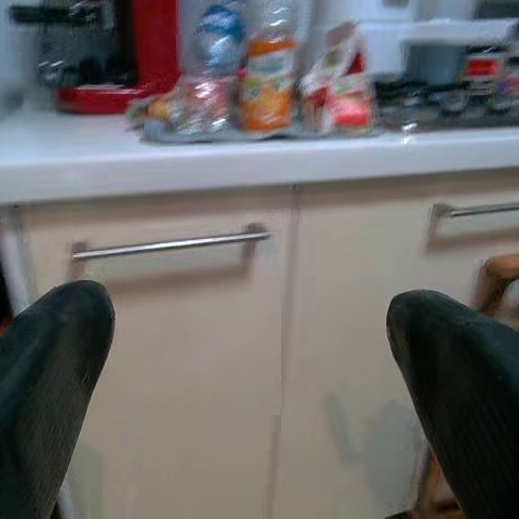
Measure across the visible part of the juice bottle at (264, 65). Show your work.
Real span ≈ 4.8 cm
Edge pixels: (247, 64), (293, 67)
Span in the image = sqrt((293 - 247)^2 + (67 - 64)^2) = 46 px
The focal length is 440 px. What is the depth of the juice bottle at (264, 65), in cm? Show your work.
Depth = focal length * real span / span in the image = 440 * 4.8 / 46 = 45.9 cm
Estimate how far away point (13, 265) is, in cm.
42.1
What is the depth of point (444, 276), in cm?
58.0
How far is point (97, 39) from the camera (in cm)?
80.6
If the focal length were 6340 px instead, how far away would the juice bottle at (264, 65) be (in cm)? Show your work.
Depth = focal length * real span / span in the image = 6340 * 4.8 / 46 = 661.6 cm
